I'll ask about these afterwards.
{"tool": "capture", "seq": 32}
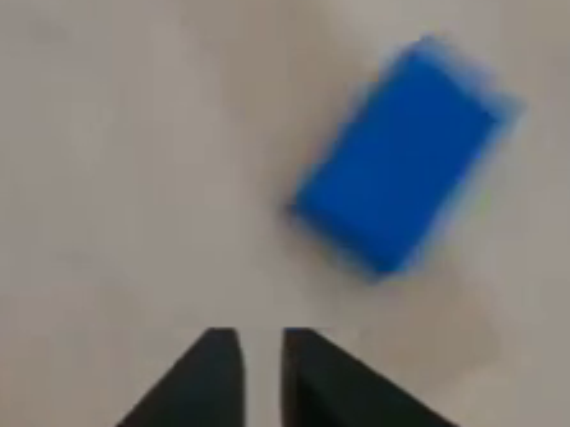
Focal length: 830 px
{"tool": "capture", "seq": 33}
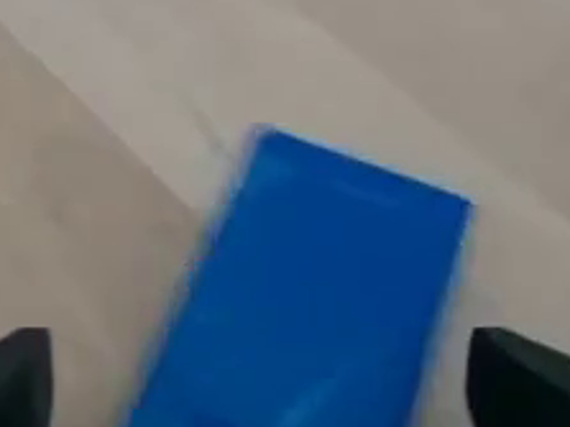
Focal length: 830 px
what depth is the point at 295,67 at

around 0.161 m

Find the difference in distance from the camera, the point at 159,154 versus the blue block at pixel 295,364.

around 0.035 m

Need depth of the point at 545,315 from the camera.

around 0.138 m

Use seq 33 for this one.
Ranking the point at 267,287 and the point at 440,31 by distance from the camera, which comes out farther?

the point at 440,31

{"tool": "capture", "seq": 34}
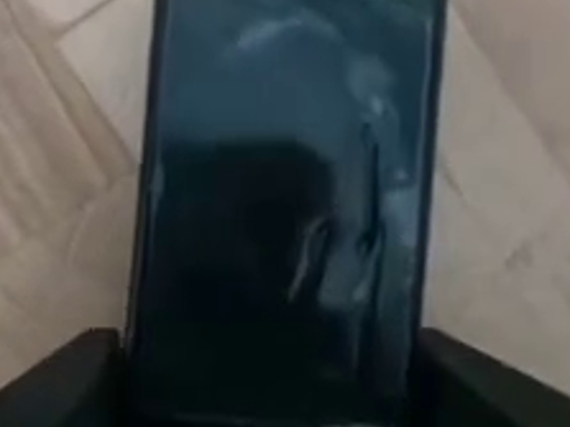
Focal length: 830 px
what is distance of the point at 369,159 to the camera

around 0.099 m

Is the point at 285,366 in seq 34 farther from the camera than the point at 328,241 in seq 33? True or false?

false

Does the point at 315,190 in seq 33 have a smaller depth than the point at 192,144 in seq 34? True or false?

false

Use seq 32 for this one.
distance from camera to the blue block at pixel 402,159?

around 0.234 m

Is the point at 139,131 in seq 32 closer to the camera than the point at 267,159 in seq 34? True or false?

false

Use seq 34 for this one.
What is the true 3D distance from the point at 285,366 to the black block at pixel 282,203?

around 0.019 m

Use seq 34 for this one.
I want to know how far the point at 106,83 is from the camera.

around 0.112 m

